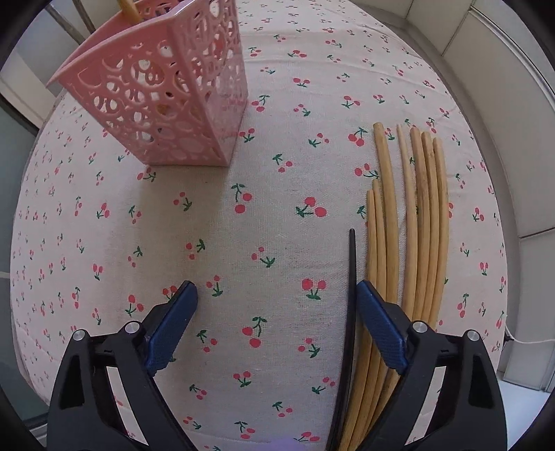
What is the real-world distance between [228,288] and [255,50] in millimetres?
208

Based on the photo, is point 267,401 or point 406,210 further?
point 406,210

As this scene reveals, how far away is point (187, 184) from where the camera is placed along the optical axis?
0.126 m

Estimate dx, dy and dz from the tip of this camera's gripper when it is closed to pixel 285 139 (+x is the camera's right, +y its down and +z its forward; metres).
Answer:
(0.006, -0.092, 0.002)

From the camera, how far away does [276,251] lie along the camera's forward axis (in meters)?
0.117

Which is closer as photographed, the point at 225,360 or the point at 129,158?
the point at 225,360

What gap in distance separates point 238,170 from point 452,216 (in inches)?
6.22

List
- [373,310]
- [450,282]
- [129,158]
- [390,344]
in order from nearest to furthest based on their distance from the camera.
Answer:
1. [390,344]
2. [373,310]
3. [450,282]
4. [129,158]

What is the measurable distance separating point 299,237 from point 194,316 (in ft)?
0.249

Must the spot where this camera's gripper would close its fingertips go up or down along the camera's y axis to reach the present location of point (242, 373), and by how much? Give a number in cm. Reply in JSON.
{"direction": "down", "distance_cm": 5.0}

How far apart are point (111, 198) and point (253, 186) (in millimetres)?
110

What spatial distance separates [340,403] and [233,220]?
132mm

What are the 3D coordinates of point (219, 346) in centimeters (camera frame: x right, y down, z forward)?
(-3.3, 6.8, 10.5)

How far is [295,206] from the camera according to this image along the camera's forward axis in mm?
122

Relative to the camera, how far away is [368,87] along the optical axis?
145 mm

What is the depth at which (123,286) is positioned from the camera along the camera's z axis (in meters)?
0.111

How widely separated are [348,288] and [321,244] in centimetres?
3.0

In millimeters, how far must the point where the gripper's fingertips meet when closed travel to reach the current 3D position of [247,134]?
99

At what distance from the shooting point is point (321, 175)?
126 millimetres

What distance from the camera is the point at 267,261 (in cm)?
11.6

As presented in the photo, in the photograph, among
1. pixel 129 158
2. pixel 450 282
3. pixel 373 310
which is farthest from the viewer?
pixel 129 158

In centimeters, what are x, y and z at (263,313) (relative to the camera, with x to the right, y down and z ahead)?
(-0.7, 4.7, 11.0)

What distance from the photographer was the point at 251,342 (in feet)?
0.348

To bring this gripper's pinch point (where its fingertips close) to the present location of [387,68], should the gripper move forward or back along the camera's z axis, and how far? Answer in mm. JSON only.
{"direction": "forward", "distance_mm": 23}

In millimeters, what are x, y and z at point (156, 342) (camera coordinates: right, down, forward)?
(-47, 45, 64)

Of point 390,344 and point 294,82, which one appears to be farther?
point 294,82

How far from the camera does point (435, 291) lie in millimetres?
108
